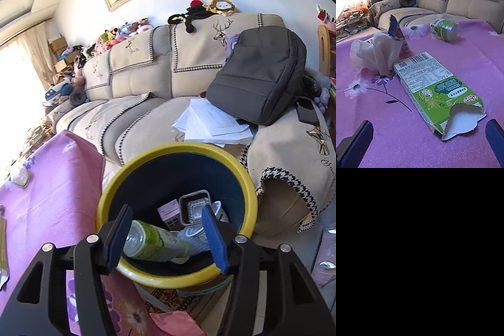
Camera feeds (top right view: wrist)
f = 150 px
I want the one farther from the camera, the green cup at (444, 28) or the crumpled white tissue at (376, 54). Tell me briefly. The more distant is the green cup.
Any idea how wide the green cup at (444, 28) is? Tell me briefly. Best guess: 0.077 metres.
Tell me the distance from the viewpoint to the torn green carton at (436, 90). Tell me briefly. It's 0.211 metres away.
